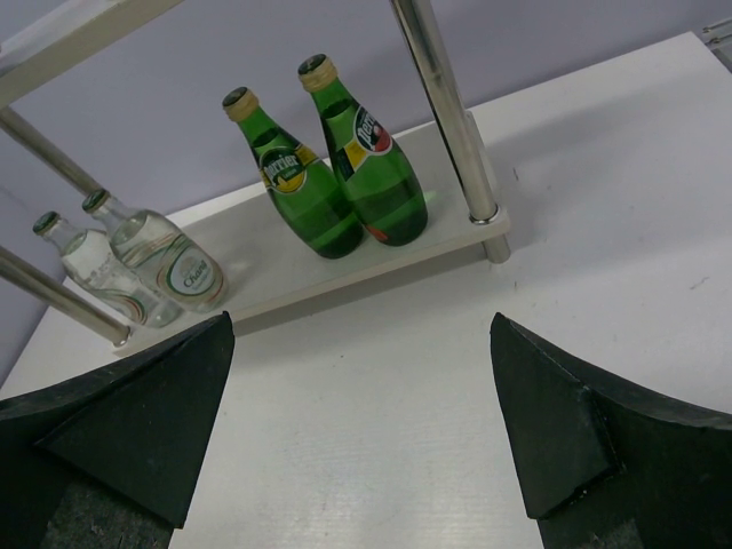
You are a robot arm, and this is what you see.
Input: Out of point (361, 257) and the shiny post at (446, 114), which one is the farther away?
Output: Point (361, 257)
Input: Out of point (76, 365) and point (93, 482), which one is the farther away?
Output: Point (76, 365)
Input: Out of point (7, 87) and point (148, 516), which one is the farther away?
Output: Point (7, 87)
